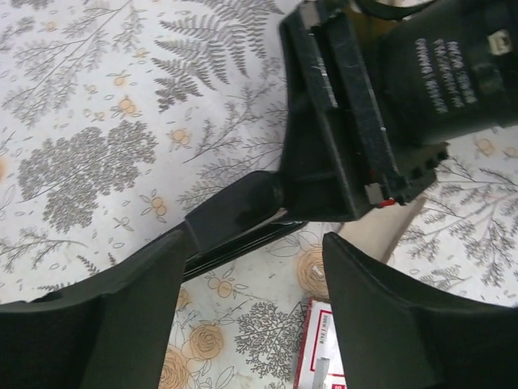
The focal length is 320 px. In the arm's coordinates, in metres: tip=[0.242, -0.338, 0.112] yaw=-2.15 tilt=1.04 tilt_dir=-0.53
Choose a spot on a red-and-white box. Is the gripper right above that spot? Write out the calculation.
Red-and-white box: at (319, 339)
Going straight down, the gripper lands at: (265, 243)
Offset right in the image: about 0.038 m
Offset up in the image: about -0.069 m
Image right, in the arm's axes = (cos(yaw), sin(yaw)) = (cos(-2.15), sin(-2.15)) = (-0.547, -0.837)
Image up, in the arm's axes = (-sin(yaw), cos(yaw)) = (0.837, -0.547)
Move = offset right * image right + offset up * image up = 0.038 * (-0.547, -0.837) + (-0.069) * (0.837, -0.547) = (-0.079, 0.006) m
New position = tip + move = (0.242, -0.338) + (-0.079, 0.006) = (0.163, -0.332) m
Distance to move = sqrt((-0.079)^2 + 0.006^2) = 0.079 m
Lined up (within 0.02 m)? 0.079 >= 0.02, so no
